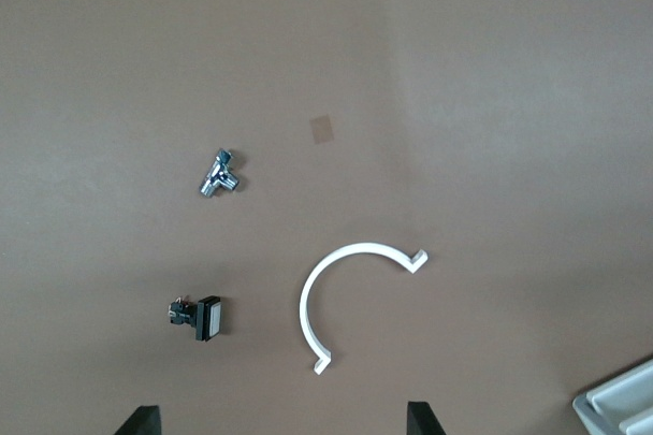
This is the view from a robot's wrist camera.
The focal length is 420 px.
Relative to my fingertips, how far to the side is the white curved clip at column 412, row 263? Right by 5.0 inches
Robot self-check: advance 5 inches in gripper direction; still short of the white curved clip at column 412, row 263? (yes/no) Yes
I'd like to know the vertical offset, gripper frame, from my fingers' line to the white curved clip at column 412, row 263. Up by 0.9 inches
